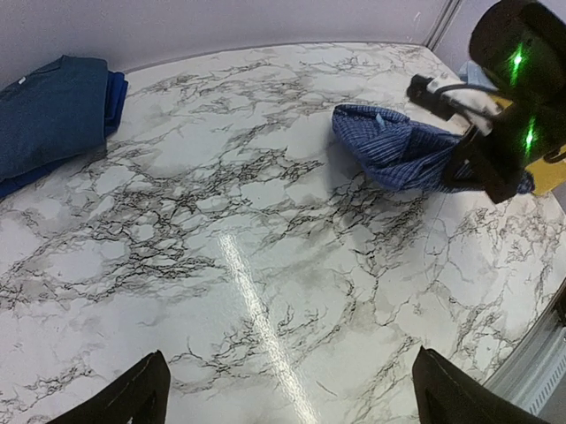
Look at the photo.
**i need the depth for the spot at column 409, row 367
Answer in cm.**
I'd say 30.0 cm.

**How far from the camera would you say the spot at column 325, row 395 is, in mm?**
About 274 mm from the camera.

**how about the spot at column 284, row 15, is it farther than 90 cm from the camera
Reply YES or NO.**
NO

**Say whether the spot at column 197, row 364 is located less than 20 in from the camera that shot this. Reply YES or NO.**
YES

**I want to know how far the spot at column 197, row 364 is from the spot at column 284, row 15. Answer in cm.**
The distance is about 63.4 cm.

